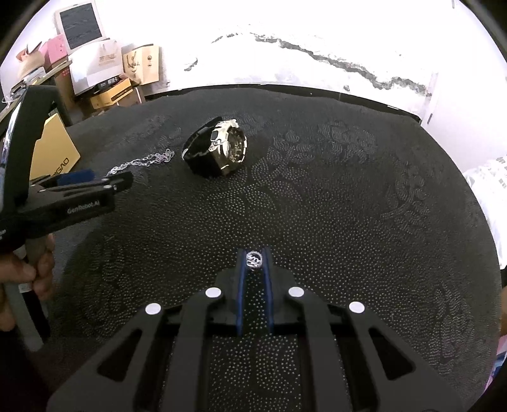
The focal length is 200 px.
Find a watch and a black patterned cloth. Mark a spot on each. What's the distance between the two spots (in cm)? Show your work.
Watch: pixel (219, 148), depth ≈ 16.4 cm
Black patterned cloth: pixel (348, 189), depth ≈ 17.9 cm
Difference in the image plane ≈ 13.0 cm
Depth difference = 17.9 − 16.4 = 1.5 cm
Total distance = √(difference in the image plane² + depth difference²) = √(13.0² + 1.5²) = 13.1 cm
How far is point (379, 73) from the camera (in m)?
0.984
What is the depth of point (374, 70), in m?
0.979
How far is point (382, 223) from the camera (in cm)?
15.4
